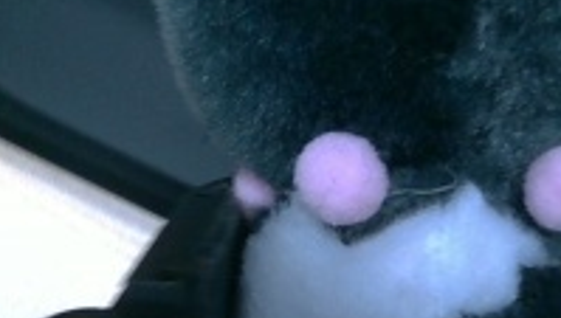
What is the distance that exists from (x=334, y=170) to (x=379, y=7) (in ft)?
0.061

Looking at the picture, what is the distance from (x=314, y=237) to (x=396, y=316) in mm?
14

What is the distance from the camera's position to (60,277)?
243mm

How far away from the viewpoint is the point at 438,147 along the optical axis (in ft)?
0.232

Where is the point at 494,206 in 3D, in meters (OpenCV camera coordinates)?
(0.026, 0.006, 0.071)

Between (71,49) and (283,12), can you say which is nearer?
(283,12)

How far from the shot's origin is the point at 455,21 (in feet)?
0.221

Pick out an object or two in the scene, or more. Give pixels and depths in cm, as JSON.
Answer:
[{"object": "plush toy", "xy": [412, 46], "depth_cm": 6.8}]

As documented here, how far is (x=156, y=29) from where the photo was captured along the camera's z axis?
0.778 feet

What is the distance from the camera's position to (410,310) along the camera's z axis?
2.71 inches

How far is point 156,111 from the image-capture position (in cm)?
23.6

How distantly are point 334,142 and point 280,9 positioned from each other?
0.016 m

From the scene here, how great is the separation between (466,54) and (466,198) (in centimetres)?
1.7

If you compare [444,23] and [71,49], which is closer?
[444,23]

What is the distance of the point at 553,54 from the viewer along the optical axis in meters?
0.067

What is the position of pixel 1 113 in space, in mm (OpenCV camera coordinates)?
(-104, -16, 244)

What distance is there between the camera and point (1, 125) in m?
0.241
